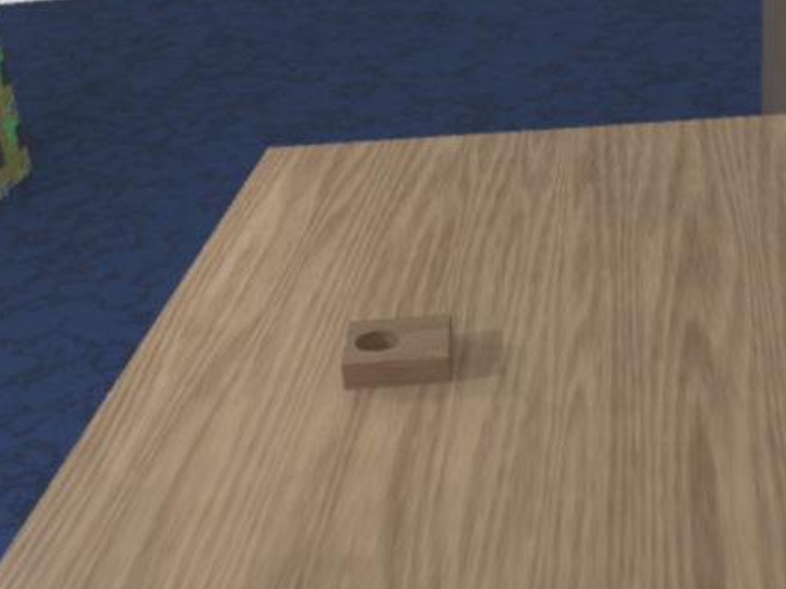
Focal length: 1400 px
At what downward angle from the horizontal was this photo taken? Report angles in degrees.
25 deg
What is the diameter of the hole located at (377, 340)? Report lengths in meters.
0.035 metres
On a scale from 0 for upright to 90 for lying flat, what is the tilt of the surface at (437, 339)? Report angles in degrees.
90 deg
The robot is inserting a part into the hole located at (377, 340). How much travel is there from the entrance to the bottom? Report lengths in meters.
0.014 metres
